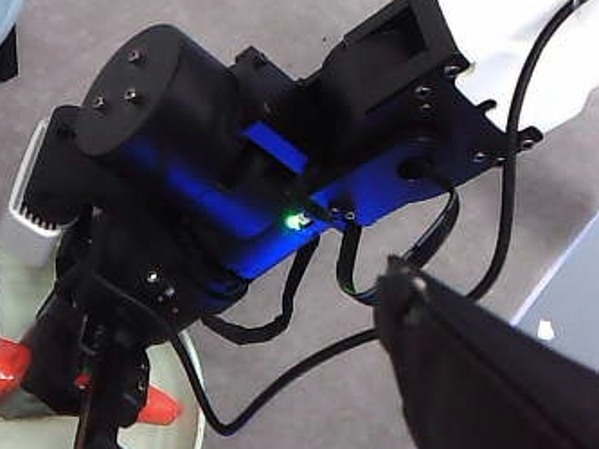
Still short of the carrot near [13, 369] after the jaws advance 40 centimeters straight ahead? No.
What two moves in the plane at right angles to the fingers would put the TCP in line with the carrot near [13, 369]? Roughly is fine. Left: 9 centimeters / down: 18 centimeters.
